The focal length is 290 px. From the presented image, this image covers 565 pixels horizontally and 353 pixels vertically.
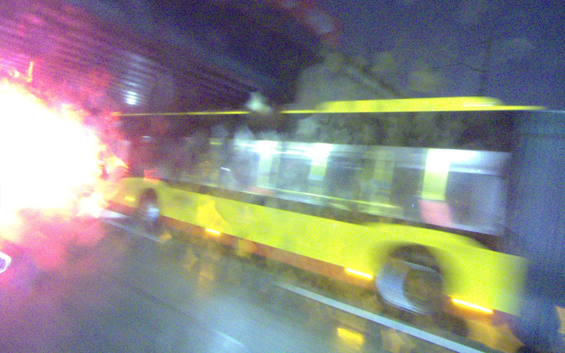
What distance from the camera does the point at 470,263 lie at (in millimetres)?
3485

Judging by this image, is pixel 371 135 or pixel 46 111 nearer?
pixel 371 135

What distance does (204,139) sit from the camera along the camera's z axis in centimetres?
608

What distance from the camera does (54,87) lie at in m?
16.6

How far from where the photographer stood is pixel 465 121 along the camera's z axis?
362 centimetres

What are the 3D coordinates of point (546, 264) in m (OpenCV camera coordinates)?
(2.87, 0.85, 3.17)

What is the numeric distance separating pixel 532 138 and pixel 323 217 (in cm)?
270

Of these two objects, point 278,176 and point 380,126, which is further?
point 278,176

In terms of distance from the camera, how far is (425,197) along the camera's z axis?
12.5 ft

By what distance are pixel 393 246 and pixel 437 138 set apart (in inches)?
58.3

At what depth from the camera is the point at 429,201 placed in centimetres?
385

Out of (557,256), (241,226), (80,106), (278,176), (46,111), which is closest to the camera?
(557,256)

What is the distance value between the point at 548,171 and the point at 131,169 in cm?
801

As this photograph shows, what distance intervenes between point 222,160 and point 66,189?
1001cm

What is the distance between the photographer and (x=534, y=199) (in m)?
3.26

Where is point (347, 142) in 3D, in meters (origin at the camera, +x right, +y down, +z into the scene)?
(0.98, -0.61, 4.43)

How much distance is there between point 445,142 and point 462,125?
27cm

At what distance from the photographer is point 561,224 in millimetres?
3152

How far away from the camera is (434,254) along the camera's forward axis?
3.99 meters

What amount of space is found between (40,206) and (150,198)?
4.32 m

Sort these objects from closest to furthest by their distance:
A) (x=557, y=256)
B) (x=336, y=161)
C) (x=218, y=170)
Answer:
1. (x=557, y=256)
2. (x=336, y=161)
3. (x=218, y=170)

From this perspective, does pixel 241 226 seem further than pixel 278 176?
No

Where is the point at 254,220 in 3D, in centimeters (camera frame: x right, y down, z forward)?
(-53, 63, 524)
